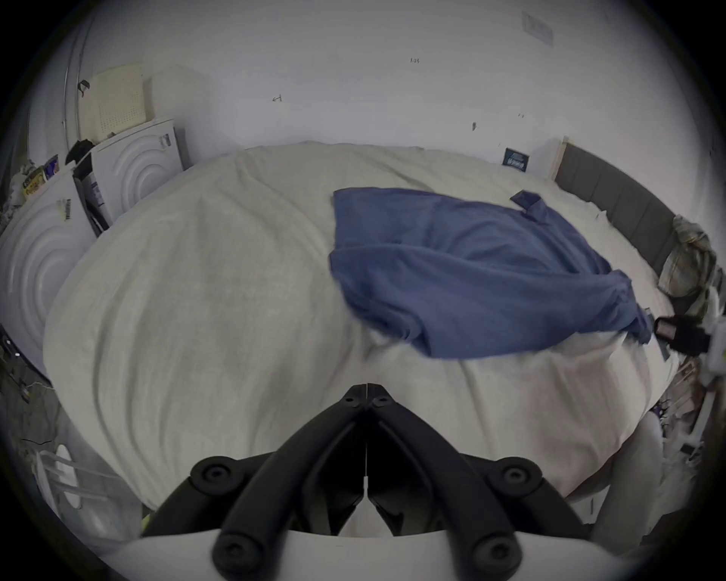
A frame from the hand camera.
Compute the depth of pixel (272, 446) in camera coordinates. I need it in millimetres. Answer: Approximately 119 mm.
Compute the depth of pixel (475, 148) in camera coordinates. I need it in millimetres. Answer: Approximately 869 mm.
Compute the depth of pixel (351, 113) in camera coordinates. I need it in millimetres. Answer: Approximately 789 mm.
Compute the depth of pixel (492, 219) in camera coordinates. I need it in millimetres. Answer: Approximately 333 mm.
